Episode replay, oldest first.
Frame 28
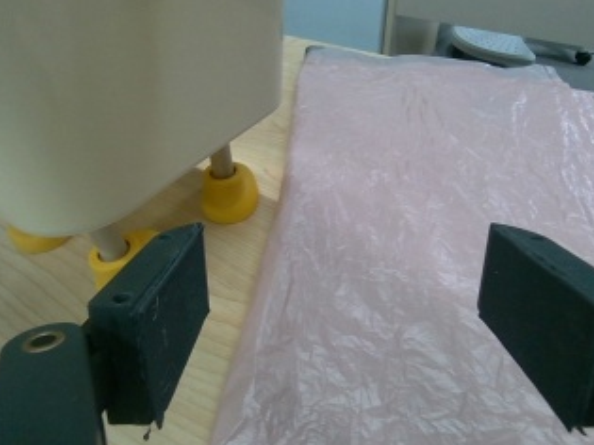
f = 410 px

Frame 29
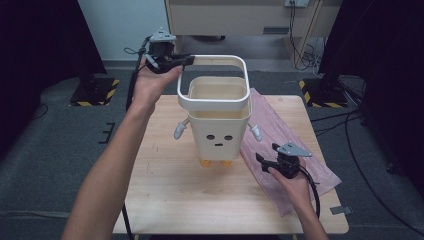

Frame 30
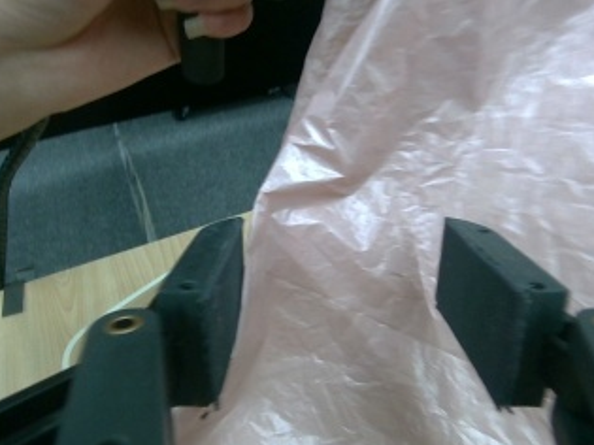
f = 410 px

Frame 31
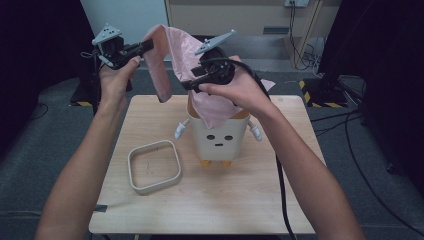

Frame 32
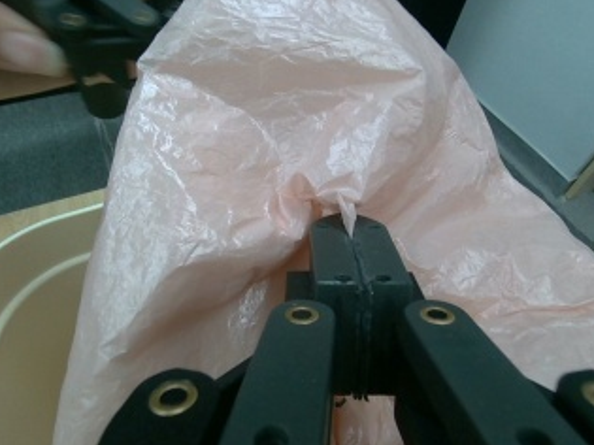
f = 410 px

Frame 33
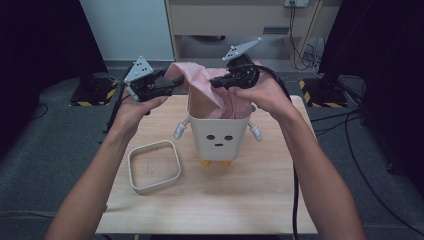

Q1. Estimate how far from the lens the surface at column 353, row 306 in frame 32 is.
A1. 8 cm

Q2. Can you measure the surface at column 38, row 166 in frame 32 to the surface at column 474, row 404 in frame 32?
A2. 157 cm

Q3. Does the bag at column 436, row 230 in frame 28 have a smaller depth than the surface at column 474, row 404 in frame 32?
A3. no

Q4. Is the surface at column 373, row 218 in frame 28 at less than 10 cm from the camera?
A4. no

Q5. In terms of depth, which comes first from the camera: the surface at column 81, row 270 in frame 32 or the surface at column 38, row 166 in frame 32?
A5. the surface at column 81, row 270 in frame 32

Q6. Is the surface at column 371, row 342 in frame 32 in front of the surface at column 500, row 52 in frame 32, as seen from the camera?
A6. yes

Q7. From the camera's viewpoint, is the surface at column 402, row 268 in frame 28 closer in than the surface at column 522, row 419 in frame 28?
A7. no

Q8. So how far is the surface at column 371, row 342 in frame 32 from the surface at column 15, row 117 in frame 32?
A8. 179 cm

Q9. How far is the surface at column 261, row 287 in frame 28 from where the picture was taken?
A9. 22 cm

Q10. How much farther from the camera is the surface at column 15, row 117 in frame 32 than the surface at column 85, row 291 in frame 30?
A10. 100 cm

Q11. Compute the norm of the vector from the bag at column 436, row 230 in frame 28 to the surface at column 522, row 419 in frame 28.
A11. 11 cm

